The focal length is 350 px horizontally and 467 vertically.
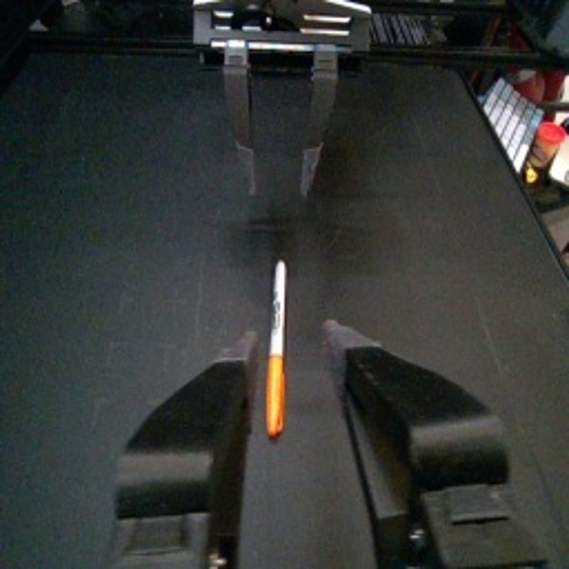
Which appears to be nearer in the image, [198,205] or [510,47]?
[198,205]

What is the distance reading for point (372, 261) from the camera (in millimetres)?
367

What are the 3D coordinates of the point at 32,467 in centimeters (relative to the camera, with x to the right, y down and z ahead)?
(-18.9, 10.1, 25.9)

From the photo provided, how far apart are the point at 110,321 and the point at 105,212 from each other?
0.114 metres

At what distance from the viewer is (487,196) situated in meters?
0.422

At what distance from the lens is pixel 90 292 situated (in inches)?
13.16

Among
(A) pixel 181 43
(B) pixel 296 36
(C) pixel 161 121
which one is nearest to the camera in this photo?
(B) pixel 296 36

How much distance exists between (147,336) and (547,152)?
0.761 m

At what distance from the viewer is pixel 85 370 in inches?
11.67

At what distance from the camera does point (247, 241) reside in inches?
14.67

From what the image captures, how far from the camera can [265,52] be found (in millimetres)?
243

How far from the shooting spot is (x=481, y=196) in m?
0.422

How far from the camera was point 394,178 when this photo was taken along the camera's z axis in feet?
1.411

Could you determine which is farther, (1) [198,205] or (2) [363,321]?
(1) [198,205]

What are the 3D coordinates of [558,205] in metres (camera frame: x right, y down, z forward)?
(0.544, -0.123, 0.681)

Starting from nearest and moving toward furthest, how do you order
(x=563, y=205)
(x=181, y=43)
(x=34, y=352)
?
1. (x=34, y=352)
2. (x=181, y=43)
3. (x=563, y=205)

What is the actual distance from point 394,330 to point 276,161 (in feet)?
0.712

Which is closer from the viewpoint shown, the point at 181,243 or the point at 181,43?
the point at 181,243

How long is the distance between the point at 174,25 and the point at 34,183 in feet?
1.134

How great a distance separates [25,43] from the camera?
0.546 meters

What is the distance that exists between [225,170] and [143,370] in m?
0.211

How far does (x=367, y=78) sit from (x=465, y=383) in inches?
15.36

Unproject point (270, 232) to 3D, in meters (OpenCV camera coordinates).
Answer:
(-0.015, -0.046, 0.380)
